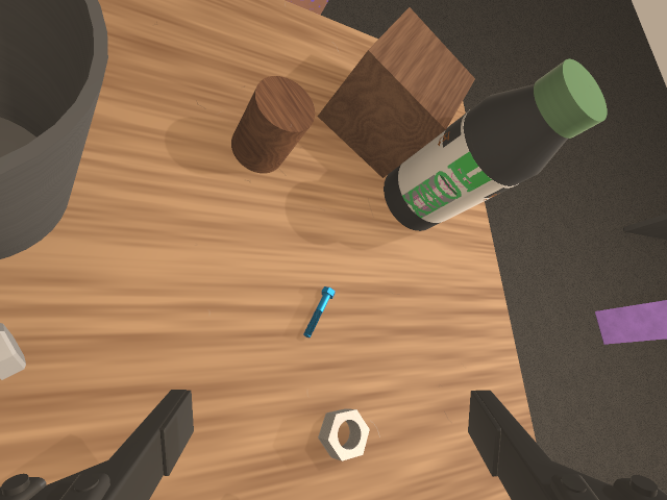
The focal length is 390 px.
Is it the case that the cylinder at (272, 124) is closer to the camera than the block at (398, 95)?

yes

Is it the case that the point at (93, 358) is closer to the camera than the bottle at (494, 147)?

yes

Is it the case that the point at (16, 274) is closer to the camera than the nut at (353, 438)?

yes

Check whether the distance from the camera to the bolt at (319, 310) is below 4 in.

no

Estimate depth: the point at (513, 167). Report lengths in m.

Depth: 0.179 m.

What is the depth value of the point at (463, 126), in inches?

Looks like 7.5 in.

